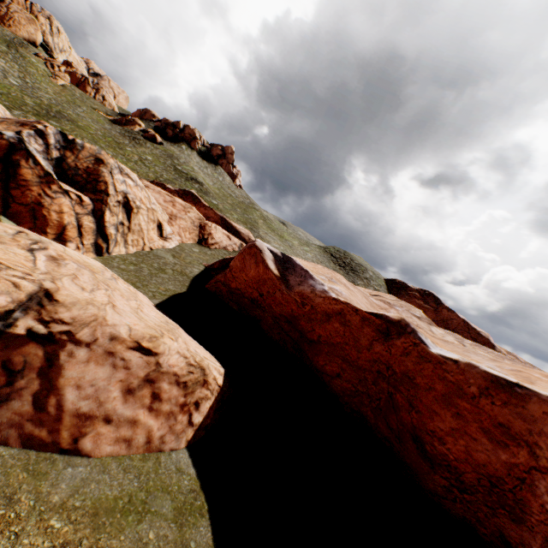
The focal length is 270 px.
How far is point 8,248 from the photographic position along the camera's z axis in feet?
33.2

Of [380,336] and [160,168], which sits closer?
[380,336]

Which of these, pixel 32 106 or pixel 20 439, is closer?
pixel 20 439

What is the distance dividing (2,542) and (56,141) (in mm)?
20754

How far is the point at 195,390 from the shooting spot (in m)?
10.9

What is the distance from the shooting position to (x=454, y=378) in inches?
448

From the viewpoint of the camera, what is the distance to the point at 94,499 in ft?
24.8

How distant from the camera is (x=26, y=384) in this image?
8.23 m

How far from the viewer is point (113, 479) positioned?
8148 millimetres

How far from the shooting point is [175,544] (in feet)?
24.8

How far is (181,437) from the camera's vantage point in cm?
1002

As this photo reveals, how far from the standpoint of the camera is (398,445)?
14.1m

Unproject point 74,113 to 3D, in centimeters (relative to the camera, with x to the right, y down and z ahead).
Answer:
(-3402, -2732, 4662)

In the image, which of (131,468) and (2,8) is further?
(2,8)

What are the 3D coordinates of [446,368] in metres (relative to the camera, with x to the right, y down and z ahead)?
(7.30, 4.00, 11.59)

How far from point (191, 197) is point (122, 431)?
1291 inches

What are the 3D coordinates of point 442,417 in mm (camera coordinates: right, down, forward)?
(7268, 6195, 11836)

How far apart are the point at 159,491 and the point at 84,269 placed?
9162 mm

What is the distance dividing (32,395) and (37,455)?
1.68 meters

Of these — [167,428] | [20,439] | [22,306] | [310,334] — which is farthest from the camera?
[310,334]

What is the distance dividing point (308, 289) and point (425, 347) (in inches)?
263

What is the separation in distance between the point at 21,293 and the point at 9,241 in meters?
3.24

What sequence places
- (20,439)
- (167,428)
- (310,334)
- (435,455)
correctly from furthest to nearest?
(310,334) → (435,455) → (167,428) → (20,439)
